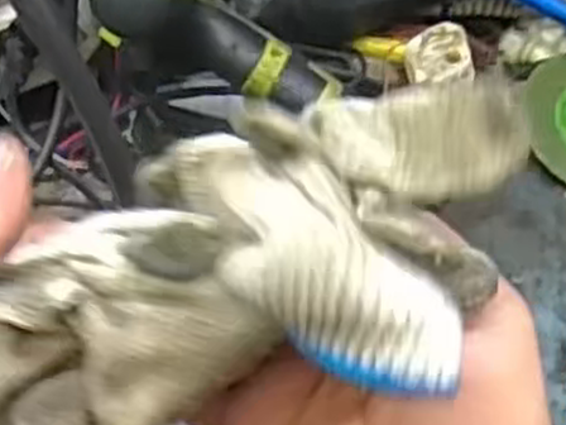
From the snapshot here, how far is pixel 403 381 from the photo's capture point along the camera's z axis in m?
0.246

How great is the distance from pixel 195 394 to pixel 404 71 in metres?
0.393

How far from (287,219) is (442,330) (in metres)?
0.048

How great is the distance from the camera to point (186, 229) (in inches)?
11.02

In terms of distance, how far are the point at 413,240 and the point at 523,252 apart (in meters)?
0.339

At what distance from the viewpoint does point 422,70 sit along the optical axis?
0.618 m

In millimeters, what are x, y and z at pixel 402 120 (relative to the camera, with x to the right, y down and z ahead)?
(33, -25, 278)

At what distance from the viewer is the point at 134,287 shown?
0.906 feet

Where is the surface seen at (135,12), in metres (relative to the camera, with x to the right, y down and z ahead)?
(-0.073, -0.098, 0.487)

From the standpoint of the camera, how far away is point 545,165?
0.622m

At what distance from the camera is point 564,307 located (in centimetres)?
55.0

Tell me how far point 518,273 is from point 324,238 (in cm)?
35.5

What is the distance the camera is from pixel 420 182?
0.271m

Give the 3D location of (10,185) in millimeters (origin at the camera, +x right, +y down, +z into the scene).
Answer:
(-86, -8, 307)

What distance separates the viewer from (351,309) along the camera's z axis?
0.240 meters

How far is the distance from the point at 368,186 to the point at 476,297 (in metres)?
0.044

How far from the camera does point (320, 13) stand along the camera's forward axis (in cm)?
61.5
